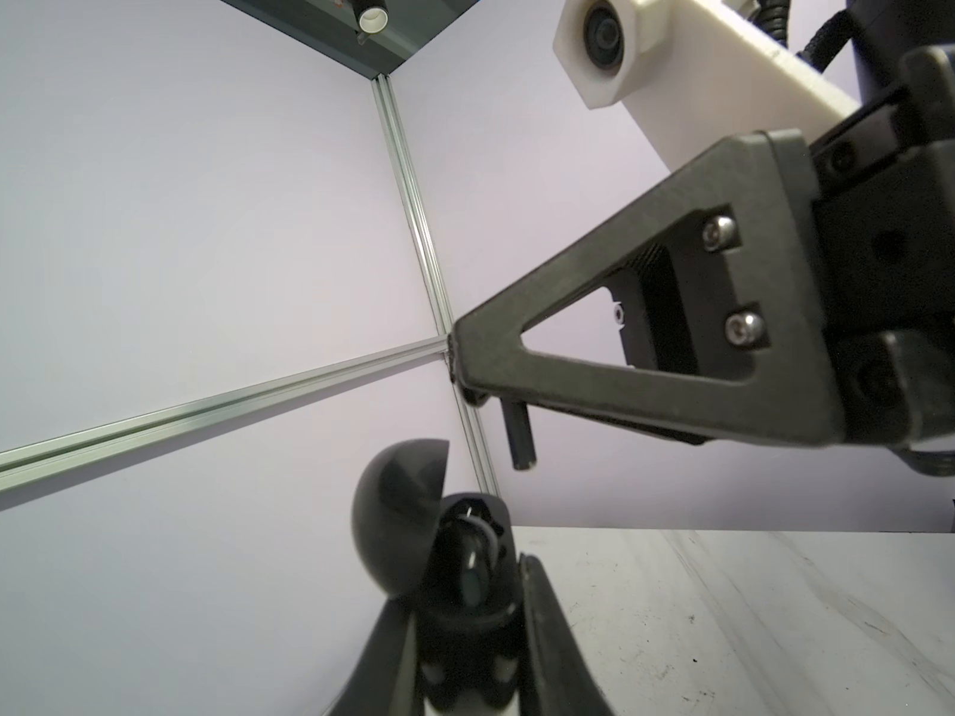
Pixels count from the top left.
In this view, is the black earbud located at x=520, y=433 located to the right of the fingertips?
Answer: yes
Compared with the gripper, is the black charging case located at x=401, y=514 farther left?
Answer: yes
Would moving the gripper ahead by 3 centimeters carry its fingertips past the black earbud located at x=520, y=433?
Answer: yes
